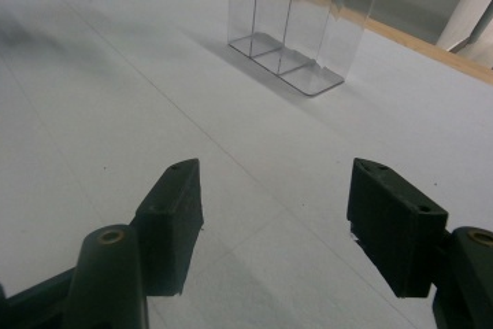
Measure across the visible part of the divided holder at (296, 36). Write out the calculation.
True span ≈ 12.9 cm
Edges: (233, 47), (356, 47)
Span in pixels = 356 - 233 = 123 px
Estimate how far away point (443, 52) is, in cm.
41.8
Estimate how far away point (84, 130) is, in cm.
22.0
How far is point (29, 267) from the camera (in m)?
0.150
